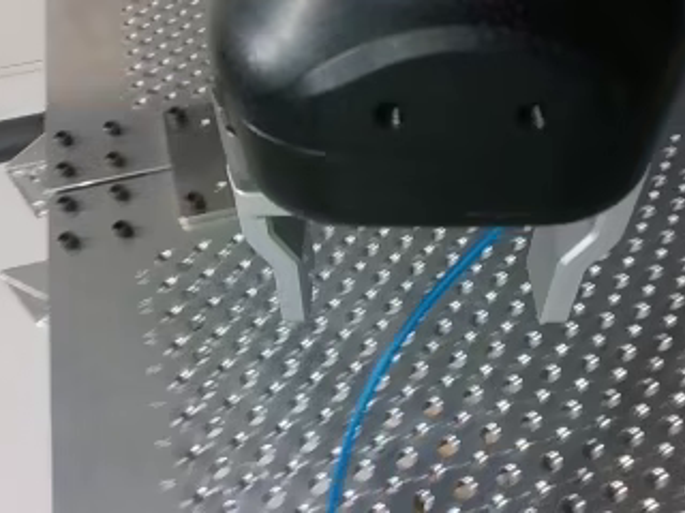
The actual distance between pixel (587, 447) and pixel (369, 372) is close to 4.1 inches.
Pixel (140, 467) has a depth from the camera of 11.5 inches.
In the real scene, pixel (570, 338) and pixel (75, 334) are separated by 9.8 inches, point to point.
From pixel (140, 467) to pixel (369, 415) it is 4.1 inches.
As far as I can tell, pixel (467, 434) is 11.5 inches from the camera.
The z-distance from the camera to pixel (369, 415) is 11.8 inches.
Pixel (75, 334) and pixel (587, 447) differ in depth, and the closer of them is pixel (587, 447).
